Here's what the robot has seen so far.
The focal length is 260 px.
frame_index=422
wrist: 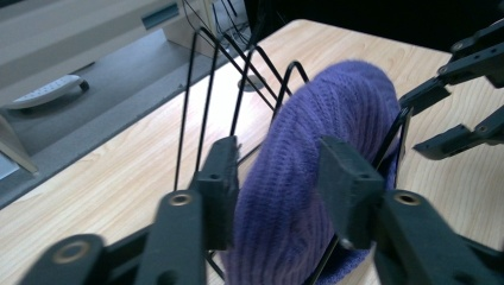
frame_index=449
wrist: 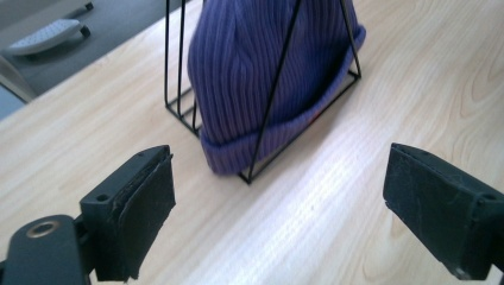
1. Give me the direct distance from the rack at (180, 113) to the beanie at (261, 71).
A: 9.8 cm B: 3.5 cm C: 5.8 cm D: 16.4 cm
D
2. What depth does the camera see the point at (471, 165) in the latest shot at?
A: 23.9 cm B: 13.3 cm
A
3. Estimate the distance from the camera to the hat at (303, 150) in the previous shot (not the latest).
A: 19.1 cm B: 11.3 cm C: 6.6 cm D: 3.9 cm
B
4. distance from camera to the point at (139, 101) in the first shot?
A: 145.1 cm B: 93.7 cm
A
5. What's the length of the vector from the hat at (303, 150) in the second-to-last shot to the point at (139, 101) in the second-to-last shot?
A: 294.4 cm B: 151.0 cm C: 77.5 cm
B
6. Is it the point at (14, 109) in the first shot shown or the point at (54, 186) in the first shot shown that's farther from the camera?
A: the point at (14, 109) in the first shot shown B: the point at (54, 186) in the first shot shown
A
